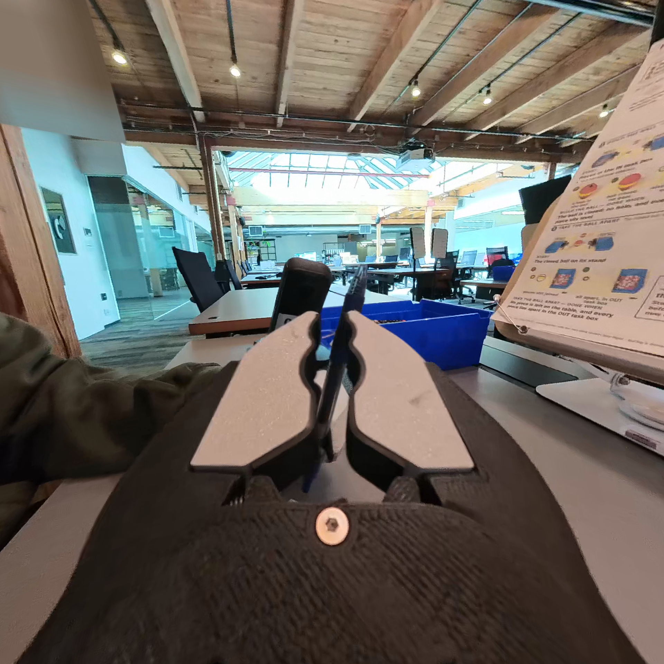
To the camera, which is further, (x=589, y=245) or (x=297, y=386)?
(x=589, y=245)

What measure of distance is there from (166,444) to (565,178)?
208.7 cm

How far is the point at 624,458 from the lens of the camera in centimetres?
27.5

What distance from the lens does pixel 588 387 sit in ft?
1.358

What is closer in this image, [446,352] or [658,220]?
[658,220]

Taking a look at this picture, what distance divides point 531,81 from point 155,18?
16.580ft

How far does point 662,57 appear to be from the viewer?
36.7 cm

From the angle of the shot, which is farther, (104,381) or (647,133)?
(647,133)

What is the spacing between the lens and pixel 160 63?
351.1 cm

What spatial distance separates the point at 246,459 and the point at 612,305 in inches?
15.40

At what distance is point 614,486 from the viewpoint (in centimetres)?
24.2

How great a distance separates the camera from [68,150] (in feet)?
13.281

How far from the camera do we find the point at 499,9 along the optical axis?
299.0 cm

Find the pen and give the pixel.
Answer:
(353, 291)

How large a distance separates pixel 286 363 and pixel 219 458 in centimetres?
3.6

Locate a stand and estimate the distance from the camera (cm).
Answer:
[592,404], 36.5 cm

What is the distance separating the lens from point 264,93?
13.722 ft

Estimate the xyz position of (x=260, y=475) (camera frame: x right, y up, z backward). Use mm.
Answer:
(-16, -32, -61)

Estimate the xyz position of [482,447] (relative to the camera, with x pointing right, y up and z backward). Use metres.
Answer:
(0.037, -0.028, -0.068)
